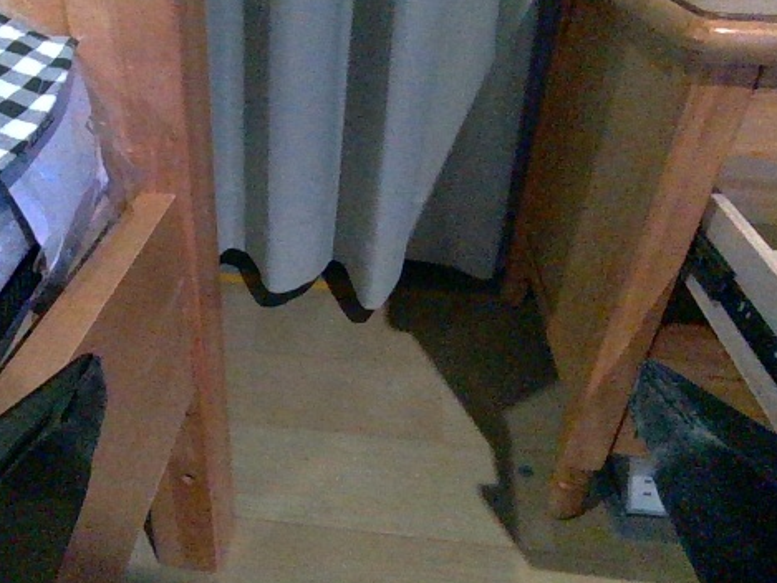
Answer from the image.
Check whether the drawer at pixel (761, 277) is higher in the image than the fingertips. Yes.
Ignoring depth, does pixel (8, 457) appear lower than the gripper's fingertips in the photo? Yes.
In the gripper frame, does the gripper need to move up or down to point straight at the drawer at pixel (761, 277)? Down.
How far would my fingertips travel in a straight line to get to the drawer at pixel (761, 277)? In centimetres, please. 38.8 cm.
